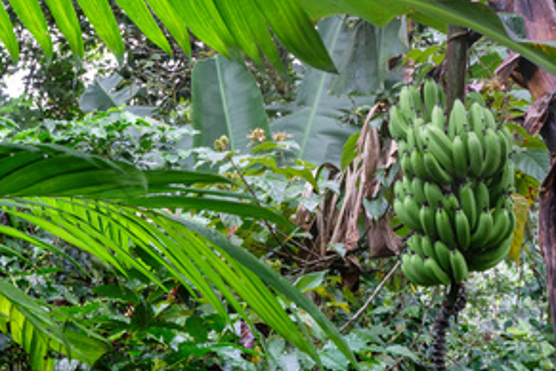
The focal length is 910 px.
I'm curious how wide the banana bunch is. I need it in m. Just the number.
0.37
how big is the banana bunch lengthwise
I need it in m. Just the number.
0.61
